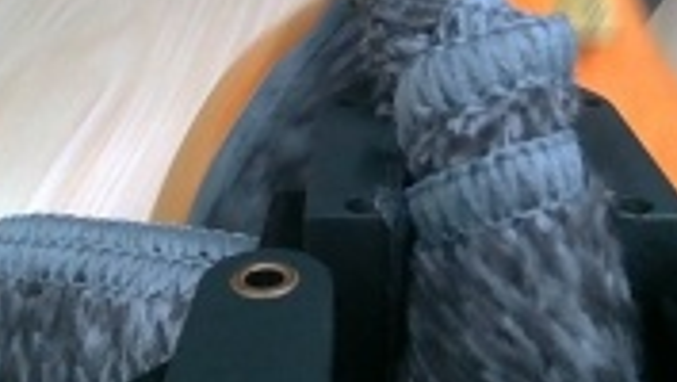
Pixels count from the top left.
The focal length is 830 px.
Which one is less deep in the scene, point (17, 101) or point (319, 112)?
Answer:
point (319, 112)
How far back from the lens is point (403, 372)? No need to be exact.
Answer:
about 81 millimetres
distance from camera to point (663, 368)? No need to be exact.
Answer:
about 73 millimetres
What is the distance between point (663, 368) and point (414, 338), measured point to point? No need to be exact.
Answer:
about 22 millimetres
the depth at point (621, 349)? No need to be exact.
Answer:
about 72 millimetres
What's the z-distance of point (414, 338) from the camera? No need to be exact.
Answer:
about 80 millimetres
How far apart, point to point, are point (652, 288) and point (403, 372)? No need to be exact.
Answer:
about 24 millimetres
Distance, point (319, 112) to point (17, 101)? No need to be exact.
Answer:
about 183 millimetres
